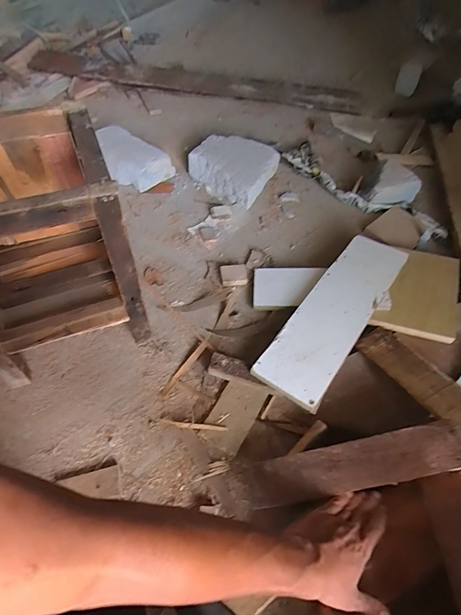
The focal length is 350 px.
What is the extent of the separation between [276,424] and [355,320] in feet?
0.778

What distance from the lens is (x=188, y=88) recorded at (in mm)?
1155

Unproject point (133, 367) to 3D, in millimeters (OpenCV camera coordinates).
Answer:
(-177, 110, 643)

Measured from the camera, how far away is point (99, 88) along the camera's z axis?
1.171 metres

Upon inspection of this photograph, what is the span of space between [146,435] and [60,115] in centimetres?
49.7

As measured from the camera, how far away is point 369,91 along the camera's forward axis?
1232 millimetres

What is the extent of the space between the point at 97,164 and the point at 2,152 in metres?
0.184

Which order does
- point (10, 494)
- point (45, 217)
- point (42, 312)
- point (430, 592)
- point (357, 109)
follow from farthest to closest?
point (357, 109), point (42, 312), point (430, 592), point (45, 217), point (10, 494)

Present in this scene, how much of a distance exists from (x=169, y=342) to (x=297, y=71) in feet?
3.815

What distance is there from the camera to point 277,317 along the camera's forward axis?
2.267ft

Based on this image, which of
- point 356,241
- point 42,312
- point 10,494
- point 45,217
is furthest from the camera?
point 356,241

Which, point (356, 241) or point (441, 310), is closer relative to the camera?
point (441, 310)

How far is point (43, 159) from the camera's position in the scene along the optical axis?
0.526 metres

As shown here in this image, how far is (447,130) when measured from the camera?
105.8 cm

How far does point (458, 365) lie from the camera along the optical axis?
25.20 inches

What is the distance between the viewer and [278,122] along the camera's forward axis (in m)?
1.124

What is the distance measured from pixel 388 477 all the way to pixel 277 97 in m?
1.156

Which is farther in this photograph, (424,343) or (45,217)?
(424,343)

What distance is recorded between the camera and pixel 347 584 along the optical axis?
0.394 m

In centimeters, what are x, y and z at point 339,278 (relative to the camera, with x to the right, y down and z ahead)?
(21.9, -5.9, 71.2)

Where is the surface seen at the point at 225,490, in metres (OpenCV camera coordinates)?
(-0.008, 0.283, 0.544)

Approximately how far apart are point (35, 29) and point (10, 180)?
121.0 centimetres

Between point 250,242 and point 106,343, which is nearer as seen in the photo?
point 106,343
